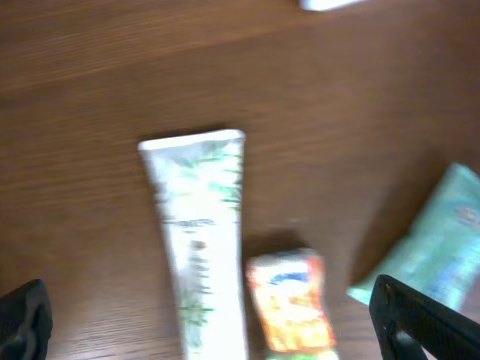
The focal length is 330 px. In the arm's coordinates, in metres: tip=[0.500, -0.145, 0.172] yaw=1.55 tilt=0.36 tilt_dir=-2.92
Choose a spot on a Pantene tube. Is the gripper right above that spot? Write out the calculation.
Pantene tube: pixel (193, 161)
Going straight down, the gripper lands at: (228, 204)
Error right in the picture ≈ -0.028 m
Error up in the picture ≈ 0.030 m
Picture right, in the arm's axes = (cos(yaw), sin(yaw)) = (cos(1.55), sin(1.55)) = (0.021, 1.000)
Picture up, in the arm's axes = (-sin(yaw), cos(yaw)) = (-1.000, 0.021)
Move = error right × picture right + error up × picture up = -0.028 × (0.021, 1.000) + 0.030 × (-1.000, 0.021) = (-0.031, -0.027) m
Target = tip + move = (0.500, -0.145) + (-0.031, -0.027) = (0.469, -0.172) m
Length of the move = √((-0.031)² + (-0.027)²) = 0.041 m
Lined up (within 0.02 m)? 0.041 ≥ 0.02, so no
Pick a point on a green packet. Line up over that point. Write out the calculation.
Green packet: pixel (468, 236)
Going straight down, the gripper lands at: (228, 204)
Error right in the picture ≈ 0.168 m
Error up in the picture ≈ -0.018 m
Picture right, in the arm's axes = (cos(yaw), sin(yaw)) = (cos(1.55), sin(1.55)) = (0.021, 1.000)
Picture up, in the arm's axes = (-sin(yaw), cos(yaw)) = (-1.000, 0.021)
Move = error right × picture right + error up × picture up = 0.168 × (0.021, 1.000) + (-0.018) × (-1.000, 0.021) = (0.022, 0.168) m
Target = tip + move = (0.500, -0.145) + (0.022, 0.168) = (0.522, 0.023) m
Length of the move = √(0.022² + 0.168²) = 0.169 m
Lined up before the move (within 0.02 m)? 0.169 ≥ 0.02, so no
